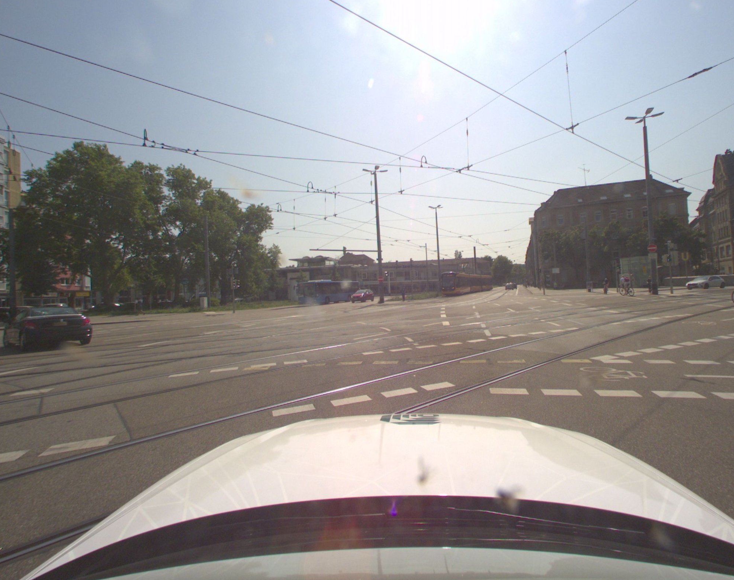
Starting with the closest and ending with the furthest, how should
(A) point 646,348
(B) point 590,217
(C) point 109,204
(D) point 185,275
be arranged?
(A) point 646,348 → (C) point 109,204 → (D) point 185,275 → (B) point 590,217

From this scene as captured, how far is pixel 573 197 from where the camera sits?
65.1 meters

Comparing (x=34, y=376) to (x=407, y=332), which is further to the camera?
(x=407, y=332)

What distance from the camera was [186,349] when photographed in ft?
35.9

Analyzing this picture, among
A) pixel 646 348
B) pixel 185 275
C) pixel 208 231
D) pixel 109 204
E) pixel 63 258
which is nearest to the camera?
pixel 646 348

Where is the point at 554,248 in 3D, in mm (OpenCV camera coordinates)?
(31971, -6846, 57581)

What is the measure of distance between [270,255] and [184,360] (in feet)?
184

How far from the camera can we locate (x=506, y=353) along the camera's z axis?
23.4 feet

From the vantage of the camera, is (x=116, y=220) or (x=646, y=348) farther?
(x=116, y=220)

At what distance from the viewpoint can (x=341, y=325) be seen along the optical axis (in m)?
15.8

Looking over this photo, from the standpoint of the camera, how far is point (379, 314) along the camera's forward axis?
70.2ft

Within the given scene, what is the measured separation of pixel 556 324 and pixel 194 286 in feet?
161

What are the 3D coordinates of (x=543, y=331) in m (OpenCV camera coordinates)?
(5.11, 1.17, 9.90)

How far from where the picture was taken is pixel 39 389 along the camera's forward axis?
6.99 meters

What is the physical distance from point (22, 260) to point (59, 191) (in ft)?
27.4

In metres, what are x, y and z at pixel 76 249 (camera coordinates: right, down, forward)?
(-34.10, -4.85, 46.60)

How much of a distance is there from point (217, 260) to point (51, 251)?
57.1 feet

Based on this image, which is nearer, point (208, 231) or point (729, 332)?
point (729, 332)

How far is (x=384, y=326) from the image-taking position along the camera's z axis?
45.9 feet

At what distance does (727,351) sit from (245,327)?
16807mm

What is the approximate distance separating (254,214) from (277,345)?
56471 mm

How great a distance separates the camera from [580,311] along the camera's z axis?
15.7 meters

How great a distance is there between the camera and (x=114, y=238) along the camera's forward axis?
48216 mm
